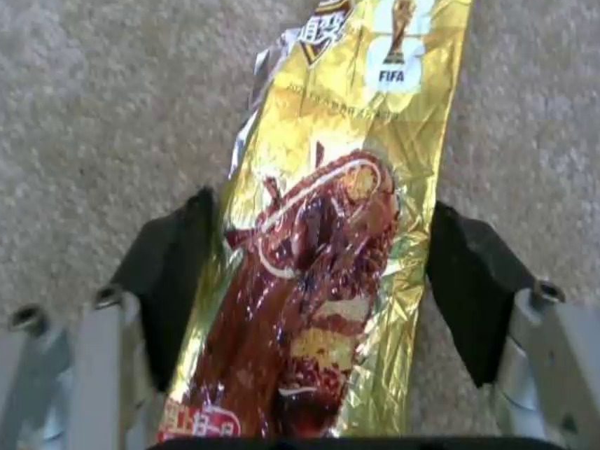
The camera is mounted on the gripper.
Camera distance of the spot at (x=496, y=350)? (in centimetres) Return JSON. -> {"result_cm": 9.4}
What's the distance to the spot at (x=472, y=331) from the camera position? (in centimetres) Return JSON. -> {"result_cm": 9.9}
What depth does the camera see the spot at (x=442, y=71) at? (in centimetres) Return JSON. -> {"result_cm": 12.6}
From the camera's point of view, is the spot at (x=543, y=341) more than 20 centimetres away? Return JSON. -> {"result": false}
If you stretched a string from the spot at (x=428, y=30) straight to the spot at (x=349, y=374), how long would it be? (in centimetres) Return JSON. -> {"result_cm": 9.9}
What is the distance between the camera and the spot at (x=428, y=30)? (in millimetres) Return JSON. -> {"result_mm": 130}
